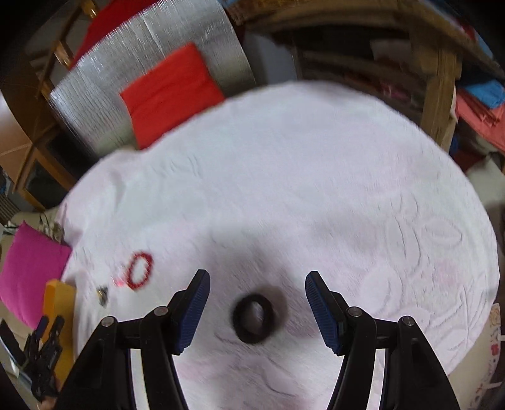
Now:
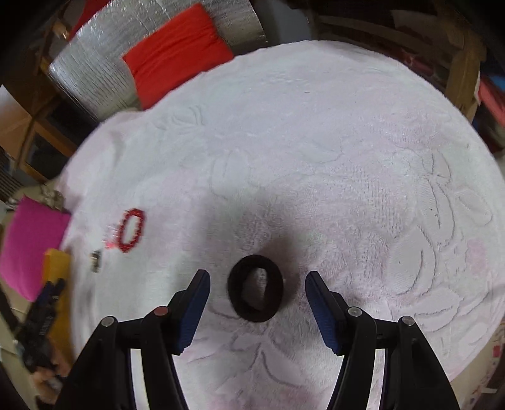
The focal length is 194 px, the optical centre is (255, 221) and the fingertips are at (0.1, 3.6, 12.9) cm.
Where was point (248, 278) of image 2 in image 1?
[246, 310]
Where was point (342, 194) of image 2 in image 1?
[321, 240]
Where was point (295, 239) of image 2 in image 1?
[283, 279]
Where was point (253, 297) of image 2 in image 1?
[251, 325]
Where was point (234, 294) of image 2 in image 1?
[235, 322]
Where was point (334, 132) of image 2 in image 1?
[315, 184]
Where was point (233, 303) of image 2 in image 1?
[235, 331]
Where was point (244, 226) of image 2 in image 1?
[241, 270]
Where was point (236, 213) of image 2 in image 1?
[234, 259]
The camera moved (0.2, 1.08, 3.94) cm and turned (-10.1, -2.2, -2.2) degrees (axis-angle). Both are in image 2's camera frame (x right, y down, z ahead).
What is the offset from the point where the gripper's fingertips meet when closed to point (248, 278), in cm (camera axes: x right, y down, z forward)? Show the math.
Same point in image 1: (246, 310)
Lens distortion: small
Corrected for the turn = (246, 310) rotated by (10.1, 2.2, 2.2) degrees = (251, 271)
Parallax in y = 271 − 278 = -7 px, too small to triangulate
Estimated depth ≈ 14.4 cm
Right of the camera = (x − centre x) × depth ÷ focal length = (248 − 255) × 14.4 ÷ 194 = -0.5 cm
Down from the camera = (y − centre y) × depth ÷ focal length = (278 − 221) × 14.4 ÷ 194 = 4.2 cm
Offset = (right, down, depth) − fingertips = (-0.5, 4.2, 14.4) − (0.1, 3.6, 12.9) = (-0.6, 0.6, 1.5) cm
Between the fingers? maybe
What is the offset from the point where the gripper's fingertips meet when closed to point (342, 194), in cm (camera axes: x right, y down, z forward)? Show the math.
Same point in image 1: (321, 240)
Lens distortion: too large to triangulate
Estimated depth ≈ 14.7 cm
Right of the camera ≈ 7.2 cm
Down from the camera ≈ -2.3 cm
Offset = (right, down, depth) − fingertips = (7.2, -2.3, 14.7) − (0.1, 3.6, 12.9) = (7.1, -5.9, 1.8) cm
Between the fingers? no
